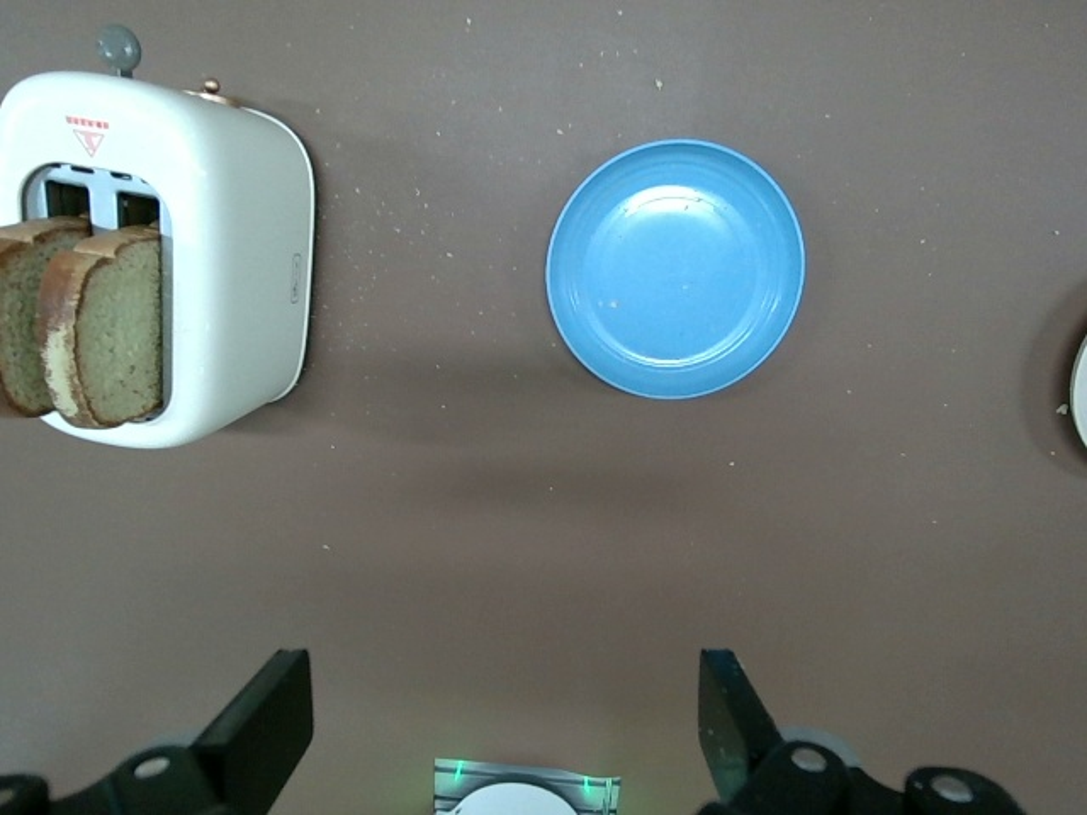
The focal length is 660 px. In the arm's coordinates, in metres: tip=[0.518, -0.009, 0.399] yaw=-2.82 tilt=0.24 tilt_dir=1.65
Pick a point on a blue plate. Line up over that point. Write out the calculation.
Blue plate: at (676, 245)
Where the gripper would land: (564, 338)
Error right in the picture ≈ 0.089 m
Error up in the picture ≈ 0.075 m
Picture right, in the arm's axes = (cos(yaw), sin(yaw)) = (cos(-2.82), sin(-2.82)) = (-0.949, -0.316)
Picture up, in the arm's axes = (-sin(yaw), cos(yaw)) = (0.316, -0.949)
Move = error right × picture right + error up × picture up = 0.089 × (-0.949, -0.316) + 0.075 × (0.316, -0.949) = (-0.061, -0.099) m
Goal = tip + move = (0.518, -0.009) + (-0.061, -0.099) = (0.457, -0.108) m
Distance to move = √((-0.061)² + (-0.099)²) = 0.116 m
Lined up to begin with (within 0.02 m)? 0.116 ≥ 0.02, so no
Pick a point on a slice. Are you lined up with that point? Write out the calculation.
Slice: at (99, 301)
Where the gripper would land: (564, 338)
Error right in the picture ≈ -0.233 m
Error up in the picture ≈ 0.065 m
Picture right, in the arm's axes = (cos(yaw), sin(yaw)) = (cos(-2.82), sin(-2.82)) = (-0.949, -0.316)
Picture up, in the arm's axes = (-sin(yaw), cos(yaw)) = (0.316, -0.949)
Move = error right × picture right + error up × picture up = -0.233 × (-0.949, -0.316) + 0.065 × (0.316, -0.949) = (0.242, 0.012) m
Goal = tip + move = (0.518, -0.009) + (0.242, 0.012) = (0.760, 0.003) m
Distance to move = √(0.242² + 0.012²) = 0.242 m
Lined up (within 0.02 m)? 0.242 ≥ 0.02, so no
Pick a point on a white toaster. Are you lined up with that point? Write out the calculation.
White toaster: at (126, 151)
Where the gripper would land: (564, 338)
Error right in the picture ≈ -0.239 m
Error up in the picture ≈ 0.141 m
Picture right, in the arm's axes = (cos(yaw), sin(yaw)) = (cos(-2.82), sin(-2.82)) = (-0.949, -0.316)
Picture up, in the arm's axes = (-sin(yaw), cos(yaw)) = (0.316, -0.949)
Move = error right × picture right + error up × picture up = -0.239 × (-0.949, -0.316) + 0.141 × (0.316, -0.949) = (0.271, -0.058) m
Goal = tip + move = (0.518, -0.009) + (0.271, -0.058) = (0.789, -0.067) m
Distance to move = √(0.271² + (-0.058)²) = 0.277 m
Lined up (within 0.02 m)? 0.277 ≥ 0.02, so no
